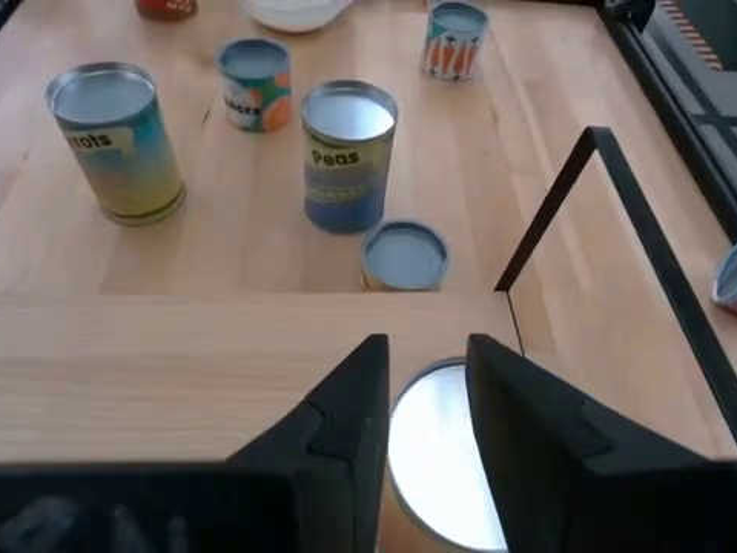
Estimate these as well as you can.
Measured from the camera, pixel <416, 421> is 17.3cm away.
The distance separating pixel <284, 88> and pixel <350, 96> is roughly 12.2cm.
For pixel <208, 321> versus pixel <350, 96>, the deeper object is pixel <350, 96>.
